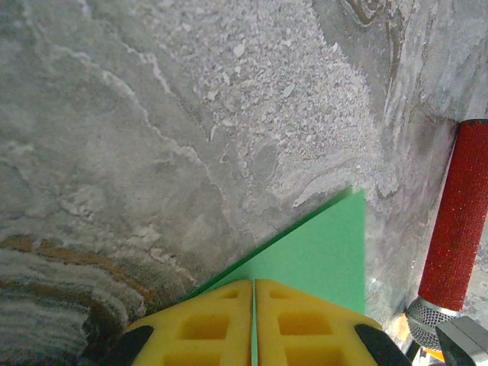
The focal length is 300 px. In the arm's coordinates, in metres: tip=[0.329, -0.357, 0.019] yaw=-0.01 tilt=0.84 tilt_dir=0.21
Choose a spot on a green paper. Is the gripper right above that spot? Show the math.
Green paper: pixel (316, 258)
Where the gripper would land: (243, 290)
Offset right in the picture ≈ 0.043 m
Offset up in the picture ≈ -0.007 m, ignoring height (the point only appears above the landing spot because of the viewpoint)
Picture right, in the arm's axes = (cos(yaw), sin(yaw)) = (cos(-0.01), sin(-0.01)) = (1.000, -0.010)
Picture up, in the arm's axes = (-sin(yaw), cos(yaw)) = (0.010, 1.000)
Move = offset right × picture right + offset up × picture up = 0.043 × (1.000, -0.010) + (-0.007) × (0.010, 1.000) = (0.043, -0.007) m
Goal = tip + move = (0.329, -0.357) + (0.043, -0.007) = (0.372, -0.364) m
Length of the move = √(0.043² + (-0.007)²) = 0.044 m
Lined up (within 0.02 m)? 0.044 ≥ 0.02, so no
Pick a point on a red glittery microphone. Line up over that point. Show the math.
Red glittery microphone: pixel (460, 223)
Where the gripper would land: (243, 290)
Offset right in the picture ≈ 0.273 m
Offset up in the picture ≈ -0.057 m, ignoring height (the point only appears above the landing spot because of the viewpoint)
Picture right, in the arm's axes = (cos(yaw), sin(yaw)) = (cos(-0.01), sin(-0.01)) = (1.000, -0.010)
Picture up, in the arm's axes = (-sin(yaw), cos(yaw)) = (0.010, 1.000)
Move = offset right × picture right + offset up × picture up = 0.273 × (1.000, -0.010) + (-0.057) × (0.010, 1.000) = (0.272, -0.060) m
Goal = tip + move = (0.329, -0.357) + (0.272, -0.060) = (0.601, -0.417) m
Length of the move = √(0.272² + (-0.060)²) = 0.279 m
Lined up before the move (within 0.02 m)? 0.279 ≥ 0.02, so no
